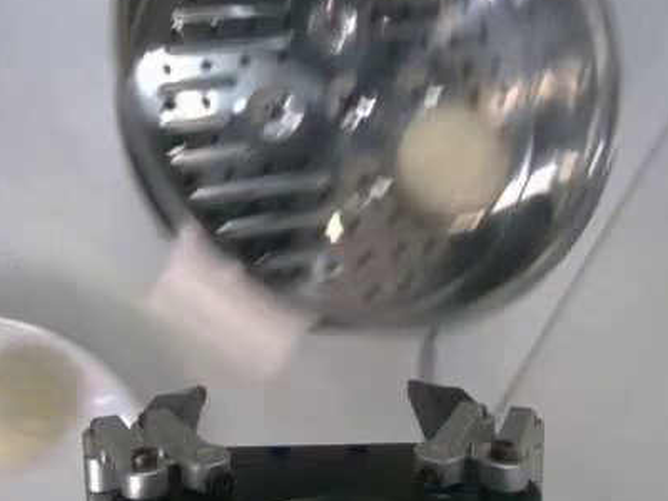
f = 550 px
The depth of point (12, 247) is 428 mm.
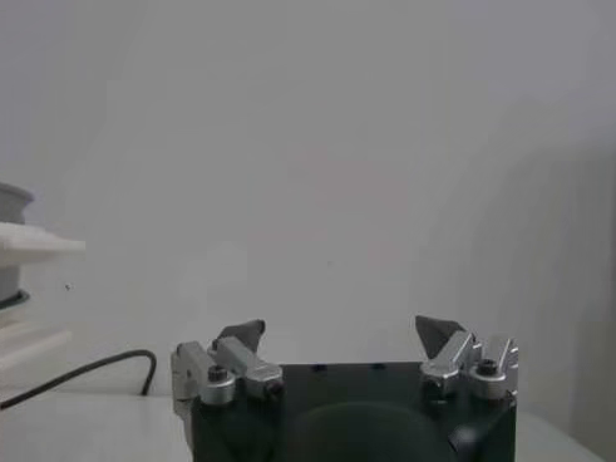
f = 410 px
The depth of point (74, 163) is 535 mm.
